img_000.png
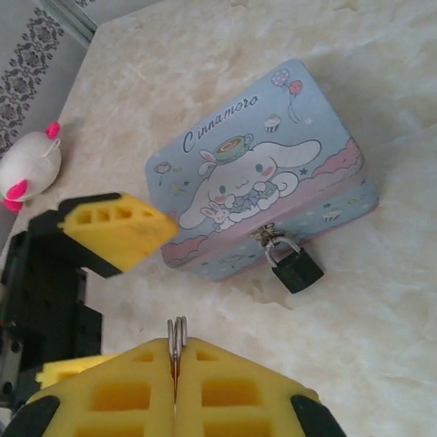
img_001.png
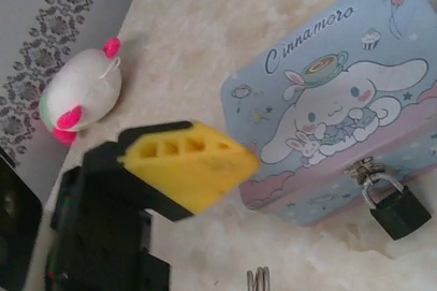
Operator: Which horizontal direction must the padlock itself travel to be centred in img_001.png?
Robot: left
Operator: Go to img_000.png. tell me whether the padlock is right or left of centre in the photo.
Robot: right
